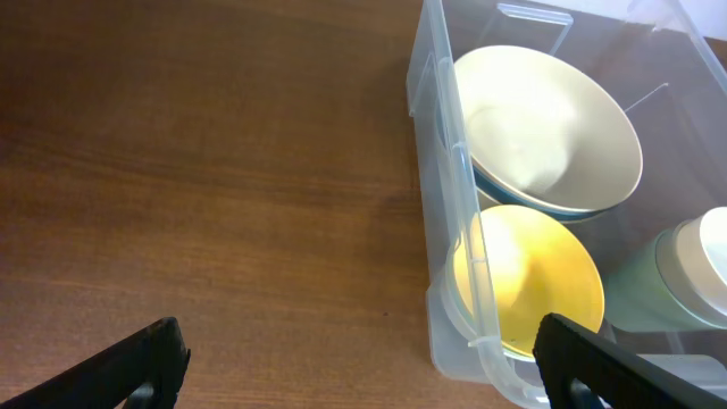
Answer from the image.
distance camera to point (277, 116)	40.0 cm.
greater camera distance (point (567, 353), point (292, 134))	Point (292, 134).
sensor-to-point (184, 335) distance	28.5 cm.
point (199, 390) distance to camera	27.0 cm.
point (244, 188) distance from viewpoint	35.3 cm.
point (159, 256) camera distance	31.0 cm.
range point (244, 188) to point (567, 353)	31.9 cm.
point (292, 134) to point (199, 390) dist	24.8 cm.
